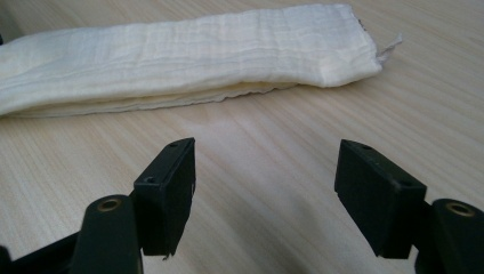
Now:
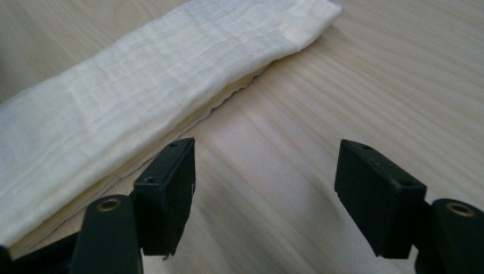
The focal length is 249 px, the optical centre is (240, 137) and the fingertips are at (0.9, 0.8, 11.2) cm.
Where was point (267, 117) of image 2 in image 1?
[262, 127]
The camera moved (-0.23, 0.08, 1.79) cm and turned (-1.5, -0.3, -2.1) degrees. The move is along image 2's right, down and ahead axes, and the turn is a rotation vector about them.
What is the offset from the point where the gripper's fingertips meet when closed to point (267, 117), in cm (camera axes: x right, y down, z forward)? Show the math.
Match in image 1: (262, 127)
Lens distortion: small
With the camera's turn undone = (262, 127) rotated by (1.5, 0.3, 2.1) degrees = (264, 121)
Shift in y = 121 - 117 = 4 px, too small to triangulate
Estimated depth ≈ 13.4 cm
Right of the camera = (x - centre x) * depth / focal length = (267 - 240) * 13.4 / 249 = 1.5 cm
Down from the camera = (y - centre y) * depth / focal length = (117 - 137) * 13.4 / 249 = -1.1 cm
From the fingertips = (right, down, depth) - fingertips = (1.5, -1.1, 13.4) - (0.9, 0.8, 11.2) = (0.6, -1.9, 2.2) cm
Between the fingers? no
